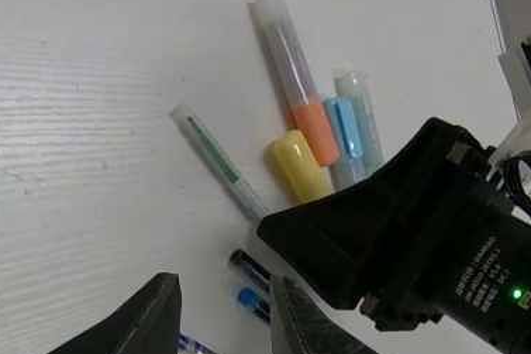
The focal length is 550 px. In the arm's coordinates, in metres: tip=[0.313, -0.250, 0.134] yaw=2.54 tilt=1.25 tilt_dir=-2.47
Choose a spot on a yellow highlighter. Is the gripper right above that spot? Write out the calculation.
Yellow highlighter: at (299, 168)
Going straight down, the gripper lands at: (47, 315)
Gap right in the image ≈ 0.144 m
Gap up in the image ≈ 0.096 m
Image right, in the arm's axes = (cos(yaw), sin(yaw)) = (cos(2.54), sin(2.54)) = (-0.824, 0.566)
Image up, in the arm's axes = (-sin(yaw), cos(yaw)) = (-0.566, -0.824)
Move = gap right × image right + gap up × image up = 0.144 × (-0.824, 0.566) + 0.096 × (-0.566, -0.824) = (-0.173, 0.002) m
Goal = tip + move = (0.313, -0.250) + (-0.173, 0.002) = (0.140, -0.248) m
Length of the move = √((-0.173)² + 0.002²) = 0.173 m
Lined up (within 0.02 m)? 0.173 ≥ 0.02, so no
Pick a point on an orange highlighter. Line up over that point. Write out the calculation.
Orange highlighter: at (273, 23)
Going straight down, the gripper lands at: (47, 315)
Gap right in the image ≈ 0.126 m
Gap up in the image ≈ 0.191 m
Image right, in the arm's axes = (cos(yaw), sin(yaw)) = (cos(2.54), sin(2.54)) = (-0.824, 0.566)
Image up, in the arm's axes = (-sin(yaw), cos(yaw)) = (-0.566, -0.824)
Move = gap right × image right + gap up × image up = 0.126 × (-0.824, 0.566) + 0.191 × (-0.566, -0.824) = (-0.212, -0.086) m
Goal = tip + move = (0.313, -0.250) + (-0.212, -0.086) = (0.101, -0.336) m
Length of the move = √((-0.212)² + (-0.086)²) = 0.229 m
Already lined up (within 0.02 m)? 0.229 ≥ 0.02, so no
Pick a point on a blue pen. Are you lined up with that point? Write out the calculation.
Blue pen: at (348, 171)
Going straight down, the gripper lands at: (47, 315)
Gap right in the image ≈ 0.197 m
Gap up in the image ≈ 0.107 m
Image right, in the arm's axes = (cos(yaw), sin(yaw)) = (cos(2.54), sin(2.54)) = (-0.824, 0.566)
Image up, in the arm's axes = (-sin(yaw), cos(yaw)) = (-0.566, -0.824)
Move = gap right × image right + gap up × image up = 0.197 × (-0.824, 0.566) + 0.107 × (-0.566, -0.824) = (-0.223, 0.023) m
Goal = tip + move = (0.313, -0.250) + (-0.223, 0.023) = (0.090, -0.227) m
Length of the move = √((-0.223)² + 0.023²) = 0.224 m
Lined up (within 0.02 m)? 0.224 ≥ 0.02, so no
